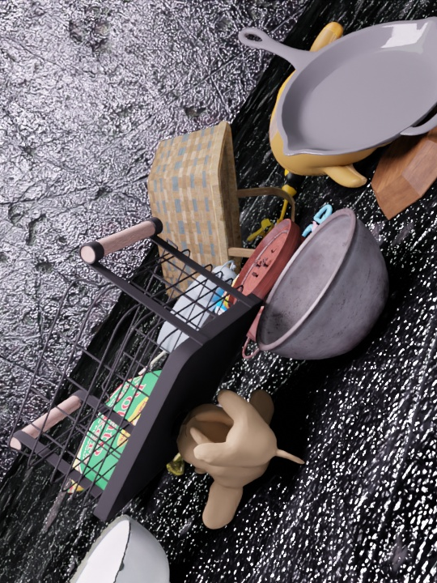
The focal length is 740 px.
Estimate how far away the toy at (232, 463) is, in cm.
63.7
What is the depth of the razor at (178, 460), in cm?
87.2
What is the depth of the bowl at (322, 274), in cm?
65.6
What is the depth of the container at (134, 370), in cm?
69.4
